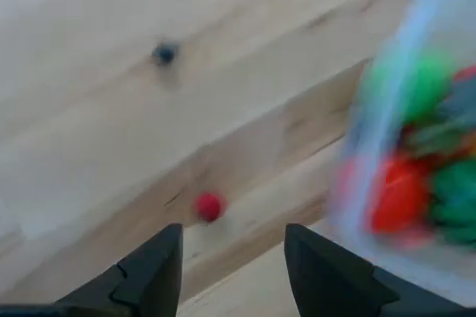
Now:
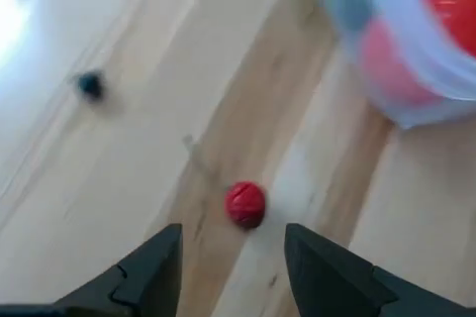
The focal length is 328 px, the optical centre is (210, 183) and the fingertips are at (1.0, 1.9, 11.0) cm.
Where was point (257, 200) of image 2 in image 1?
[216, 208]
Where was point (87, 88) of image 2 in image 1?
[164, 56]
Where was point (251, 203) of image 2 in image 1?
[211, 208]
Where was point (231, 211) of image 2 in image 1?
[197, 206]
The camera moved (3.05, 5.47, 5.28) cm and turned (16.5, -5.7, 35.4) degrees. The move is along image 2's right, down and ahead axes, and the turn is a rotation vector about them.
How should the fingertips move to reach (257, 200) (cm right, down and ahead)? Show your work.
Match in image 1: (216, 208)
Lens distortion: small
With the camera's turn undone = (216, 208) rotated by (-16.5, 5.7, -35.4) degrees = (292, 283)
Shift in y = 283 - 200 = 83 px
Pixels from centre = 283 - 183 = 100 px
Depth = (focal length * move down - pixels from centre * move ahead) / shift = (328 * 5.47 - 100 * 5.28) / 83 = (1794.16 - 528) / 83 = 1266.16 / 83 = 15.3 cm
Right of the camera = (x - centre x) * depth / focal length = (257 - 210) * 15.3 / 328 = 2.2 cm
Down from the camera = (y - centre y) * depth / focal length = (200 - 183) * 15.3 / 328 = 0.8 cm
Offset = (right, down, depth) - fingertips = (2.2, 0.8, 15.3) - (1.0, 1.9, 11.0) = (1.2, -1.1, 4.3) cm
If I closed now, would that point be between the fingertips? no
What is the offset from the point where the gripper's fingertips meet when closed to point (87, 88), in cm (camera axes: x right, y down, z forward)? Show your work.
Match in image 1: (164, 56)
Lens distortion: small
With the camera's turn undone = (164, 56) rotated by (-16.5, 5.7, -35.4) degrees = (163, 188)
Shift in y = 188 - 88 = 100 px
Pixels from centre = 188 - 183 = 5 px
Depth = (focal length * move down - pixels from centre * move ahead) / shift = (328 * 5.47 - 5 * 5.28) / 100 = (1794.16 - 26.4) / 100 = 1767.76 / 100 = 17.7 cm
Right of the camera = (x - centre x) * depth / focal length = (87 - 210) * 17.7 / 328 = -6.6 cm
Down from the camera = (y - centre y) * depth / focal length = (88 - 183) * 17.7 / 328 = -5.1 cm
Offset = (right, down, depth) - fingertips = (-6.6, -5.1, 17.7) - (1.0, 1.9, 11.0) = (-7.6, -7.0, 6.7) cm
If I closed now, would that point be between the fingertips? no
